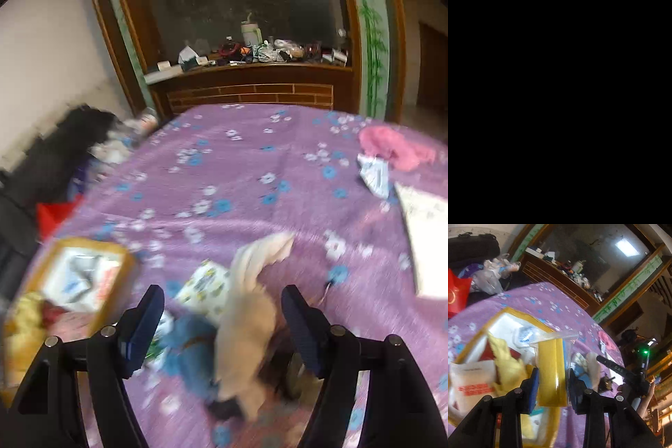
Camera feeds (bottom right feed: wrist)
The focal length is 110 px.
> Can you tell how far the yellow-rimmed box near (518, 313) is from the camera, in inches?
10.9 in
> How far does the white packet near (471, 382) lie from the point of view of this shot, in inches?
3.9 in
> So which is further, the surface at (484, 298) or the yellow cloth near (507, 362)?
the surface at (484, 298)
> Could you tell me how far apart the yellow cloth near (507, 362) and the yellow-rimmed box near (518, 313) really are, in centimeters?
17.2 cm
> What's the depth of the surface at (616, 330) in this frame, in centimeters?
435.8 cm
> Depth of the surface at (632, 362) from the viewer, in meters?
2.190 m
